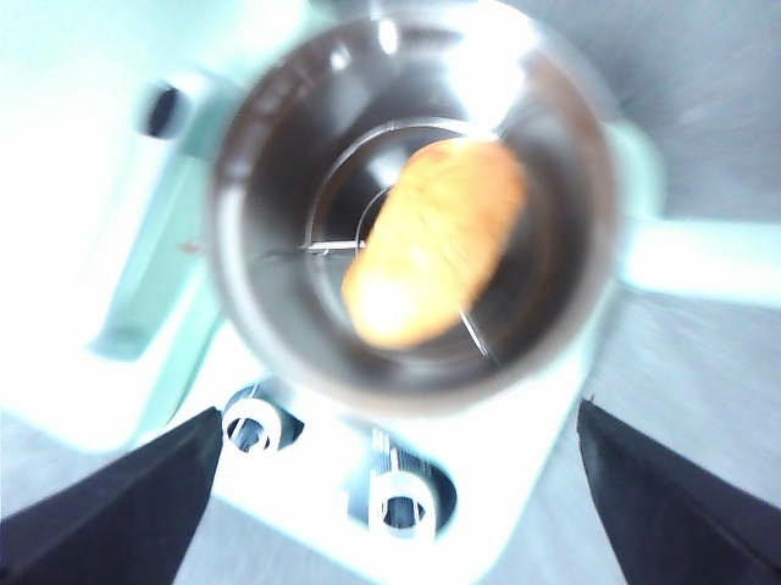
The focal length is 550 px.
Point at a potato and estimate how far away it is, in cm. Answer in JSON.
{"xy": [430, 258], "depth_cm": 20.3}
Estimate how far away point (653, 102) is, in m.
0.322
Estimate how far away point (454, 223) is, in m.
0.204
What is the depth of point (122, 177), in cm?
23.6
